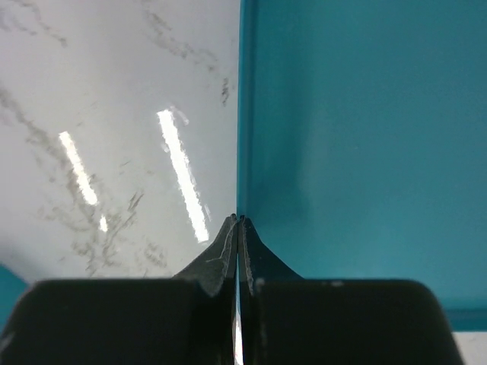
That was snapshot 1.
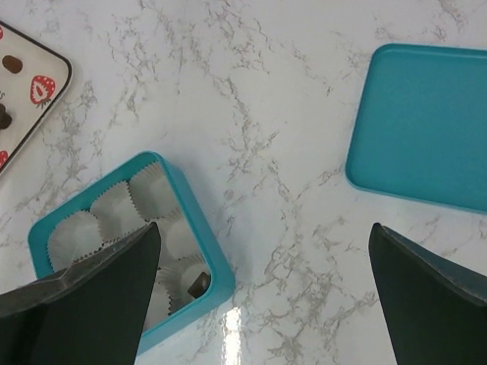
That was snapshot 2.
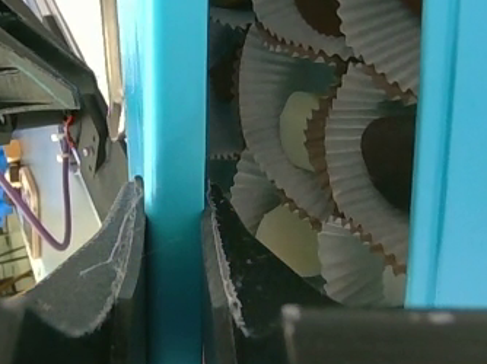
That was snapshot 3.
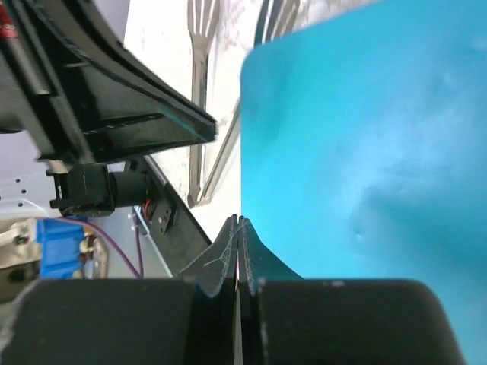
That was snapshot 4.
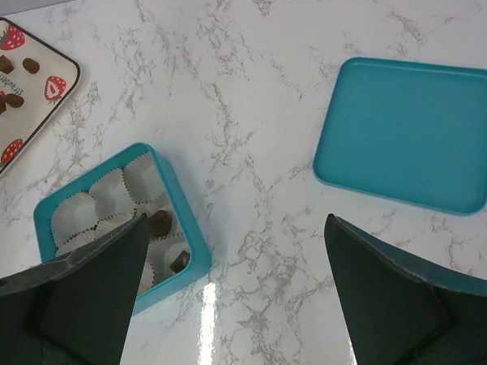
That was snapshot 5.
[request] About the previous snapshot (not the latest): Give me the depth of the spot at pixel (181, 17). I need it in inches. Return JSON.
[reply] {"answer_in": 16.9}
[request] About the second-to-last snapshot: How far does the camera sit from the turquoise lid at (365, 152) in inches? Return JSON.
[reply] {"answer_in": 6.6}
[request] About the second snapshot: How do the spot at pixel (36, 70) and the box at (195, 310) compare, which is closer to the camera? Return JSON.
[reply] {"answer": "box at (195, 310)"}
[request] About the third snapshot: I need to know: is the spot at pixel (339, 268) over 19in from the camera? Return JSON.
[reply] {"answer": false}
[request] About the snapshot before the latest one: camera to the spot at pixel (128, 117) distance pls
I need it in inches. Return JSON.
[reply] {"answer_in": 7.5}
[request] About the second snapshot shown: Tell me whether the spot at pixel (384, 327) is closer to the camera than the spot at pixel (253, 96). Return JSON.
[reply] {"answer": true}
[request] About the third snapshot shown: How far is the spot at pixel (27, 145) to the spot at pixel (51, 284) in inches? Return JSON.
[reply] {"answer_in": 33.0}
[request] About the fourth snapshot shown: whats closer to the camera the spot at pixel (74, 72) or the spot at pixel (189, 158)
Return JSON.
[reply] {"answer": "spot at pixel (74, 72)"}
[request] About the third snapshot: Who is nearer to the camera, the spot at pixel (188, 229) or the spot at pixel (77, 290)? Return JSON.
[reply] {"answer": "spot at pixel (77, 290)"}
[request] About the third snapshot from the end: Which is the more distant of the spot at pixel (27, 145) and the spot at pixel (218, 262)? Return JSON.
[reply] {"answer": "spot at pixel (27, 145)"}
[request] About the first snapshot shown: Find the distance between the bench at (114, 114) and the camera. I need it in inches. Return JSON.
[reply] {"answer_in": 6.4}
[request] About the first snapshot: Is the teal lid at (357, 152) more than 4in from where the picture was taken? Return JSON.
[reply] {"answer": true}
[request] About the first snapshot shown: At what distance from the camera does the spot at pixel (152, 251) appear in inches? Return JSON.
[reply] {"answer_in": 7.7}
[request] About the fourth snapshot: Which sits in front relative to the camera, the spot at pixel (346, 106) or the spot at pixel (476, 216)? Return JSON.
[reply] {"answer": "spot at pixel (476, 216)"}
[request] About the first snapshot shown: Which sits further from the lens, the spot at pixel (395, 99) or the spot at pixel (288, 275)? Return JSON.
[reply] {"answer": "spot at pixel (395, 99)"}
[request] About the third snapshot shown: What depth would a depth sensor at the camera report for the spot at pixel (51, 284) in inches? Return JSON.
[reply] {"answer_in": 3.3}
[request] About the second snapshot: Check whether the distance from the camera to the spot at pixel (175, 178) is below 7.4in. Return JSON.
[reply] {"answer": false}
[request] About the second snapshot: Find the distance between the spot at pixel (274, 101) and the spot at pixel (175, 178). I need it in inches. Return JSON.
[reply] {"answer_in": 6.2}
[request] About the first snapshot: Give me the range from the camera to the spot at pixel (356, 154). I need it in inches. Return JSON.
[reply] {"answer_in": 6.1}
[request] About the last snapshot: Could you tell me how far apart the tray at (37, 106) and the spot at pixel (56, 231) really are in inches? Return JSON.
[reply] {"answer_in": 10.5}
